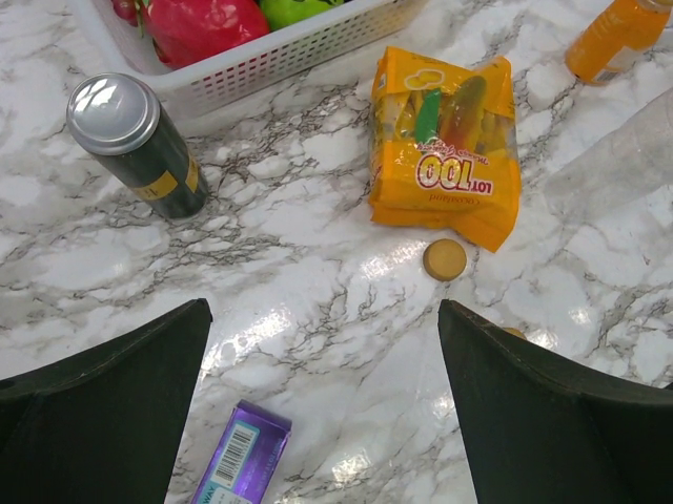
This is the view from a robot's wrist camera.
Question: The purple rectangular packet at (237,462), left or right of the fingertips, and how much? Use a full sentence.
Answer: Centering the tool tip on the purple rectangular packet at (237,462) calls for a sideways translation of 7.1 cm left.

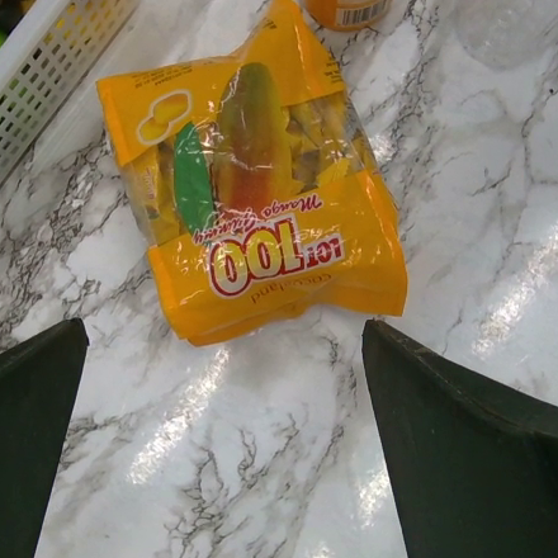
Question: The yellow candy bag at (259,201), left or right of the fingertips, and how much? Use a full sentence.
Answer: Centering the tool tip on the yellow candy bag at (259,201) calls for a sideways translation of 1.5 cm right.

